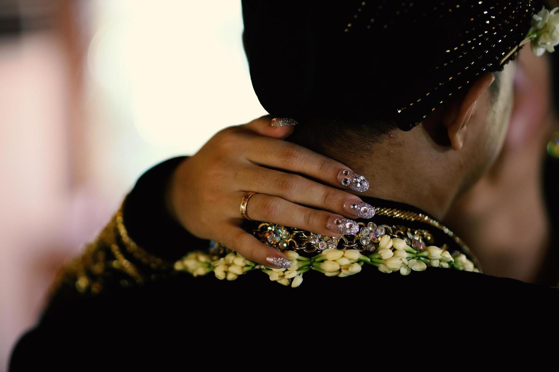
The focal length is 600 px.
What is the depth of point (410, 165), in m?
0.44
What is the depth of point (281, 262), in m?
0.42
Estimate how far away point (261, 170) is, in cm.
45.1
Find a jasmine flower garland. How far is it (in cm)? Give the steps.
Pixel: (329, 262)
Edge pixels: (174, 267), (472, 262)
Apparent size = √((472 - 174)² + (267 - 262)²) = 298 px
True size ≈ 21.0 cm
Depth = focal length × true size / apparent size = 600 × 21.0 / 298 = 42.3 cm
